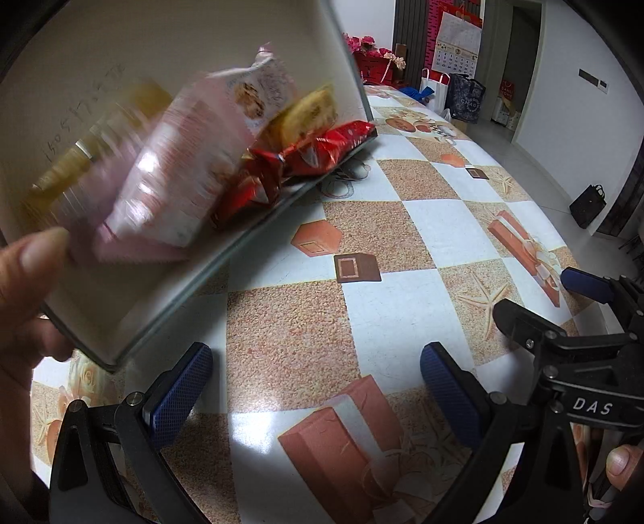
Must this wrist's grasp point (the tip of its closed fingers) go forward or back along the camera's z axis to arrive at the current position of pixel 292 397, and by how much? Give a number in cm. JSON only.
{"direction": "back", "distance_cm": 3.0}

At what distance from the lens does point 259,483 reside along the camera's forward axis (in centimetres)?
7.6

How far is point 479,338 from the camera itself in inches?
4.47

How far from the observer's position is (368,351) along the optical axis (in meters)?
0.113

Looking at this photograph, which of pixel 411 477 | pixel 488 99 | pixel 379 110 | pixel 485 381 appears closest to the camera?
pixel 411 477

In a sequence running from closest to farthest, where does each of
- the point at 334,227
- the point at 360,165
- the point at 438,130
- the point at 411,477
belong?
1. the point at 411,477
2. the point at 334,227
3. the point at 360,165
4. the point at 438,130

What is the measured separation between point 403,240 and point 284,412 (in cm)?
12.3

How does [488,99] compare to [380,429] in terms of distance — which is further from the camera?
[488,99]

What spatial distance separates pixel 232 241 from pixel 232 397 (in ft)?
0.237

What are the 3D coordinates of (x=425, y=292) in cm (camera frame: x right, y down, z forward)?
(6.2, 1.0, 13.1)

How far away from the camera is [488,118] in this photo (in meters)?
2.241

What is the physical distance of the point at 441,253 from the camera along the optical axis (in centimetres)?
14.8

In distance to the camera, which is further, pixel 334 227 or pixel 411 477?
pixel 334 227

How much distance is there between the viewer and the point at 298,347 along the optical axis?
11.4 cm

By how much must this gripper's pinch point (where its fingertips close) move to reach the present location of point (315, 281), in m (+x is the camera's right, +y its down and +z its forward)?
(0.000, -0.031, 0.005)

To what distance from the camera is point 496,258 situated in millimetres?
146

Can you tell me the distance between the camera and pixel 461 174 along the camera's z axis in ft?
0.690

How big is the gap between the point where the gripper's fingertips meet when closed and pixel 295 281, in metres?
0.034

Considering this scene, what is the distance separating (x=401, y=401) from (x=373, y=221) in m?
0.114

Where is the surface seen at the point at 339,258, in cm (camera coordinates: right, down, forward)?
(1.4, -0.9, 14.4)

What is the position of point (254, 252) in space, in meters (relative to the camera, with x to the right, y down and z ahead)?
(-0.037, -0.014, 0.147)

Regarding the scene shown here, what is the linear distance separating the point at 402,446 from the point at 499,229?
0.180m

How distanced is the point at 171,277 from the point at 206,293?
1.36 inches

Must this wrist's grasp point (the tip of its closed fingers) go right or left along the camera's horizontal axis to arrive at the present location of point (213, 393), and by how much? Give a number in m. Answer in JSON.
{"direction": "left", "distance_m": 0.048}

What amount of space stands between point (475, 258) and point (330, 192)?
117 mm

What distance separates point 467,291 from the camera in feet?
0.431
